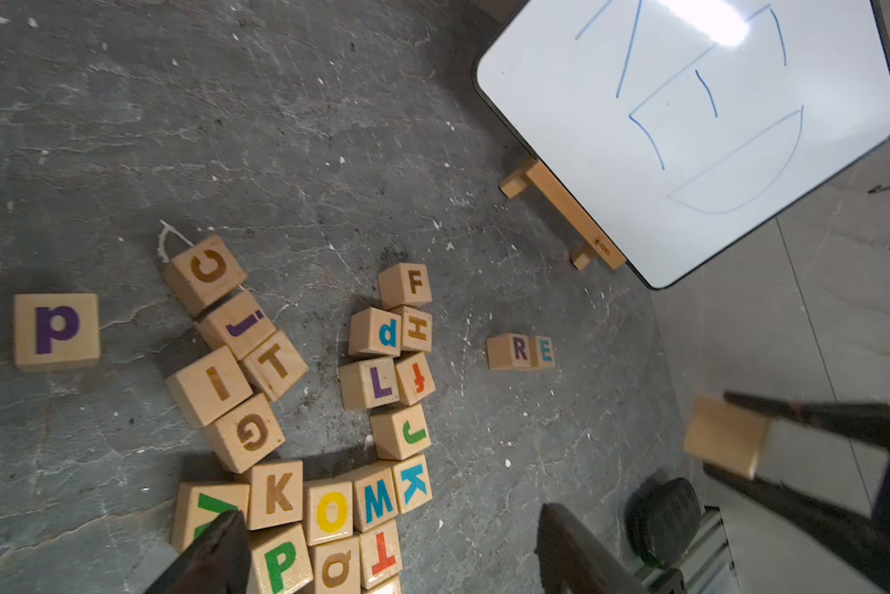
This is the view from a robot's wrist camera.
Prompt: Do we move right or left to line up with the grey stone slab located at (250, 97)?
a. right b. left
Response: b.

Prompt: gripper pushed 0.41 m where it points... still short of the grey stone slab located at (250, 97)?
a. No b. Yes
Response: a.

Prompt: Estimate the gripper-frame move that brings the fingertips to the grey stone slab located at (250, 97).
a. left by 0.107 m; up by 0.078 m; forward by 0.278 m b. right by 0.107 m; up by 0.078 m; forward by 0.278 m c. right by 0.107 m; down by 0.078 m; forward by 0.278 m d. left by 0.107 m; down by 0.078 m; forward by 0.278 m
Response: a.

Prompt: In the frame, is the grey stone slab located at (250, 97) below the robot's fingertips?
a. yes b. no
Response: b.

